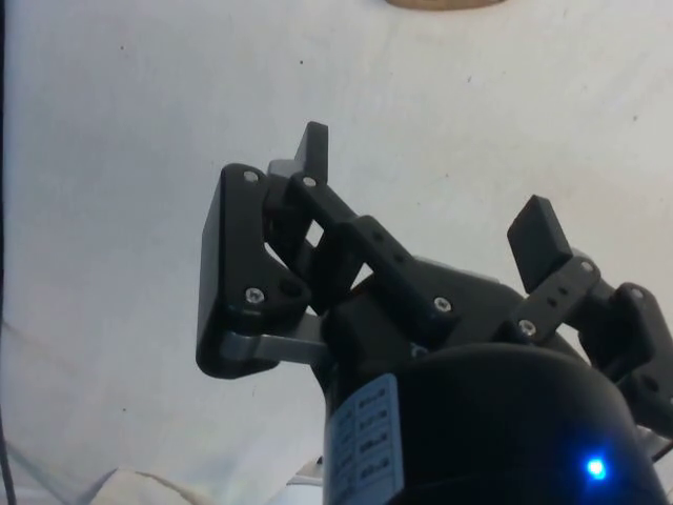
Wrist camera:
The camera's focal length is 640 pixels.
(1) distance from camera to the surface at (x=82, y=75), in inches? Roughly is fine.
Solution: 17 inches or so.
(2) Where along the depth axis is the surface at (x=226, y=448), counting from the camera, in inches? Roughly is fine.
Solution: 28 inches or so.
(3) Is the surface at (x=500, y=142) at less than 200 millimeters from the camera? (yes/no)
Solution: No
